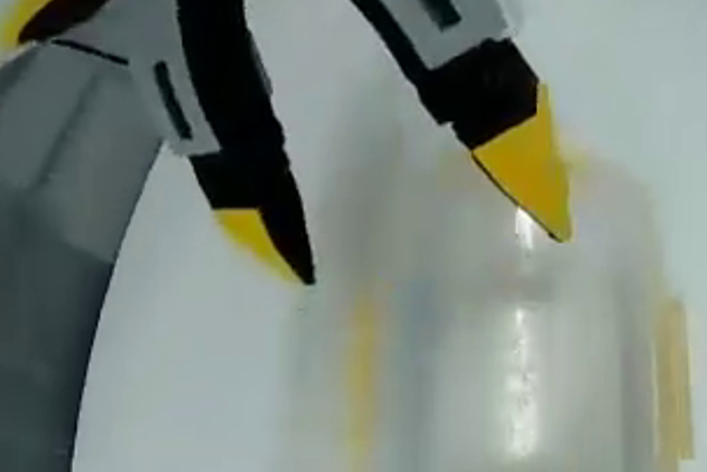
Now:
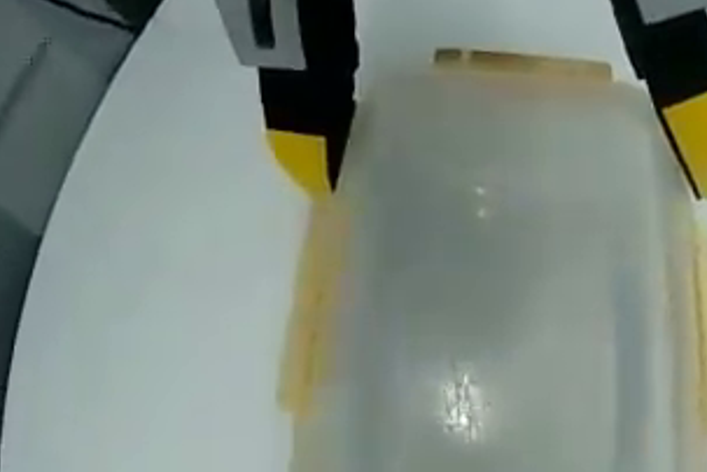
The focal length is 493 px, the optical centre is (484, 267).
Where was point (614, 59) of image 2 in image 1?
[593, 81]
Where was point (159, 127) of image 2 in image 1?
hidden
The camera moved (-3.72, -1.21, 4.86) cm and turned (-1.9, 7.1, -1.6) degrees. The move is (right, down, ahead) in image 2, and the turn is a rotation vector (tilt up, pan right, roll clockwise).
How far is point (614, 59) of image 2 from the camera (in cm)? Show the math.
In image 1: (593, 81)
Lens distortion: too large to triangulate
Estimated depth ≈ 26.1 cm
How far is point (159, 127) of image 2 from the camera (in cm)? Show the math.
In image 1: hidden, so can't triangulate
Estimated depth ≈ 23.7 cm
